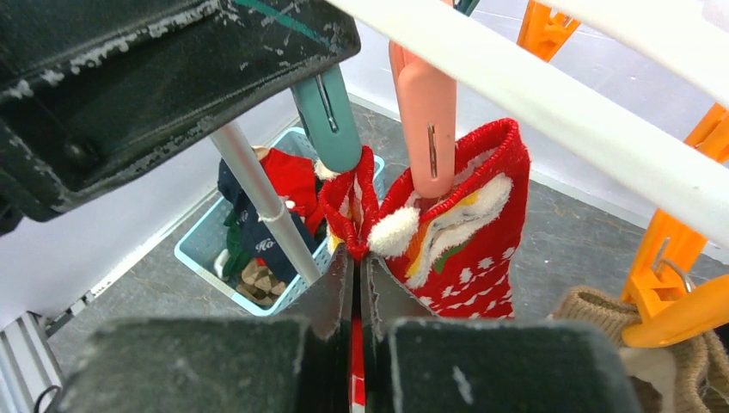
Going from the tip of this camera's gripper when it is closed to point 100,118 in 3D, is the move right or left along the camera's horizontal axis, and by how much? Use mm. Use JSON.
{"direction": "left", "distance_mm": 57}

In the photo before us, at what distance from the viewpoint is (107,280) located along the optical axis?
66.3cm

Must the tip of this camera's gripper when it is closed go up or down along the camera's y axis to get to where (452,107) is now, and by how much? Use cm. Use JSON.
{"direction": "up", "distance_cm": 4.6}

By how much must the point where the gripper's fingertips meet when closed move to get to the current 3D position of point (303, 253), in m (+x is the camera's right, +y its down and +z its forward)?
(-0.062, 0.032, 0.252)

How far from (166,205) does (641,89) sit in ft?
2.649

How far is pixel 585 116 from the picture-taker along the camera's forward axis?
0.074 metres

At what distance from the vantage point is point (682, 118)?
42.9 cm

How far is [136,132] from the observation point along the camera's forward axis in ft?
0.283

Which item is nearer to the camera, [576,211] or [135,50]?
[135,50]

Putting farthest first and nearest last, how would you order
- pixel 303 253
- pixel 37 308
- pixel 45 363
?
pixel 37 308, pixel 45 363, pixel 303 253

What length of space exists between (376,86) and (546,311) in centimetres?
52.2

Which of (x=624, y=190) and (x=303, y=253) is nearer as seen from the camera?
(x=303, y=253)

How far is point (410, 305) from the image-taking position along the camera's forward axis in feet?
0.274

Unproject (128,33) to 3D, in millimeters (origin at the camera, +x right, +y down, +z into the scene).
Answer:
(-49, -37, 78)

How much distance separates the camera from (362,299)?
3.67 inches

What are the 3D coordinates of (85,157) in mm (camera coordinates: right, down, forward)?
(-60, -11, 80)

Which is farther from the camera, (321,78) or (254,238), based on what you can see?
(254,238)

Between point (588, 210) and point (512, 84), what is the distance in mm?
575

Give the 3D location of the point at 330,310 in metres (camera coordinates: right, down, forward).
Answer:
(-0.007, 0.022, 0.081)

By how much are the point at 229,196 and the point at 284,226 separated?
0.274 meters

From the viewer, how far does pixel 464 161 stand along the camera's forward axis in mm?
137

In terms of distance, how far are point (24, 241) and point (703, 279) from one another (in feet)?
3.271

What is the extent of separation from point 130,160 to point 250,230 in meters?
0.498

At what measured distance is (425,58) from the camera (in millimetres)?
83

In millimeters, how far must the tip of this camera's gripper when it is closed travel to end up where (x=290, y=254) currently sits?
257

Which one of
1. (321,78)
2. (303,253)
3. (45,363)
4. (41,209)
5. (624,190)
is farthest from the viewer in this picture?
(45,363)

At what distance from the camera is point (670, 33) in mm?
94
